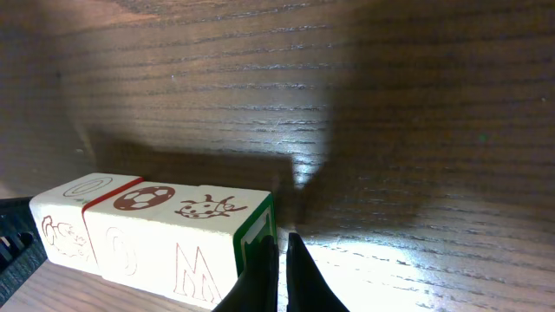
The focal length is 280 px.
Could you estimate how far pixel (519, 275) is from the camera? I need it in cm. 8.0
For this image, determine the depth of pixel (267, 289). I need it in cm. 6.8
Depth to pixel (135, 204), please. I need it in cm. 9.8
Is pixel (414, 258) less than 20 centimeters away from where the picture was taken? yes
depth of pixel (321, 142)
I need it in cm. 9.0
